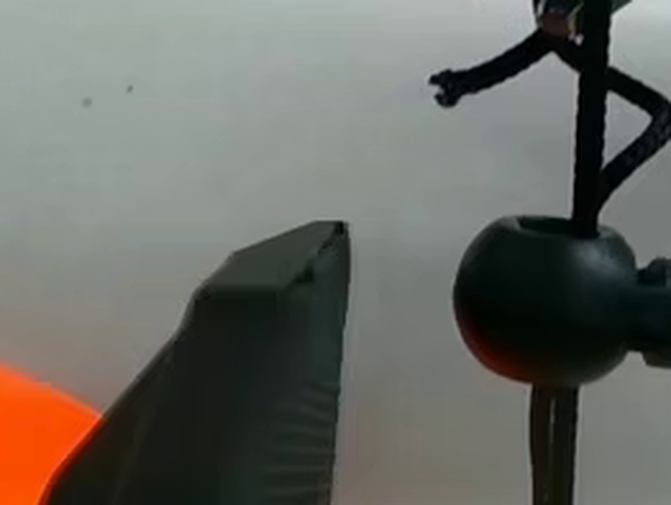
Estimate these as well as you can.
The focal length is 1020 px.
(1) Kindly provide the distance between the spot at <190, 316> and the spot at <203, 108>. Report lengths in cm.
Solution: about 18.5 cm
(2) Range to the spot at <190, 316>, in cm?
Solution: about 9.1 cm
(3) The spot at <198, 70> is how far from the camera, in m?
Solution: about 0.281 m
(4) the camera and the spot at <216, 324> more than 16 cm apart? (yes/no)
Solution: no
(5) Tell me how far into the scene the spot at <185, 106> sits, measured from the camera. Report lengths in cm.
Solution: about 27.0 cm
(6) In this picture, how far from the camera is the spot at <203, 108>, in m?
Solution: about 0.269 m
